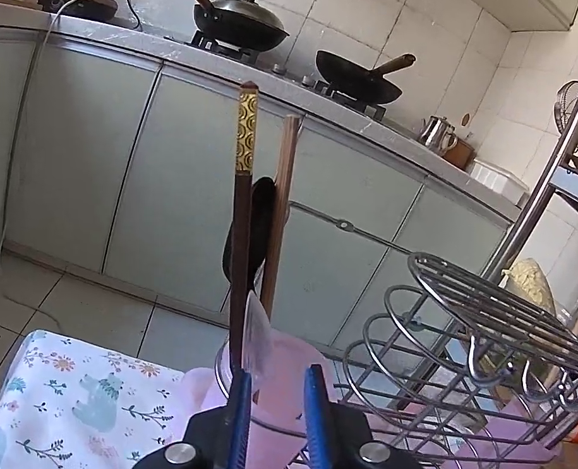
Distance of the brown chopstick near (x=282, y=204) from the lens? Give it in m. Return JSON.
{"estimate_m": 0.174}
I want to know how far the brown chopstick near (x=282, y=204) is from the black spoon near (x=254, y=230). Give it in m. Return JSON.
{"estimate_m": 0.018}
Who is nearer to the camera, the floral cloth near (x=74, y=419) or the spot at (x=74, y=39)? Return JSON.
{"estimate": "floral cloth near (x=74, y=419)"}
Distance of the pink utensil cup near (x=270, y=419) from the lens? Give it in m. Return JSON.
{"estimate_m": 0.154}
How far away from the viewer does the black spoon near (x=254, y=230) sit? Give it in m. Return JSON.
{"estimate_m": 0.166}
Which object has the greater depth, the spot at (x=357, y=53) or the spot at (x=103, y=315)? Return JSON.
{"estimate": "spot at (x=357, y=53)"}
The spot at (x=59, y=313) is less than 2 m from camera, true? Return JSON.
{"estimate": true}
